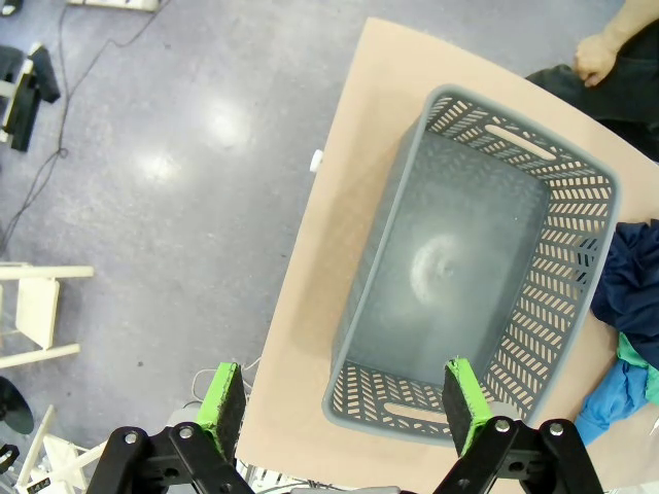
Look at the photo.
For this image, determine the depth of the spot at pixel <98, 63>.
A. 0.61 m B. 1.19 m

B

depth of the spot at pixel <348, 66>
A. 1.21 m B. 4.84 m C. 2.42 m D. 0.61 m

A

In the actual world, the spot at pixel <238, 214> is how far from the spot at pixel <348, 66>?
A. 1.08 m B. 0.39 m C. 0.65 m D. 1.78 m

C

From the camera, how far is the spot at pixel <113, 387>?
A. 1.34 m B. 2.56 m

A

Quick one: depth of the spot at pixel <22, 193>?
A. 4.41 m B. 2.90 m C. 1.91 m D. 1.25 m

D

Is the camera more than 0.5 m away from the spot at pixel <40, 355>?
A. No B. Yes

B

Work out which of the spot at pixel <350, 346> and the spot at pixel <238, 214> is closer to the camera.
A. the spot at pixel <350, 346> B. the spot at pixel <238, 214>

A

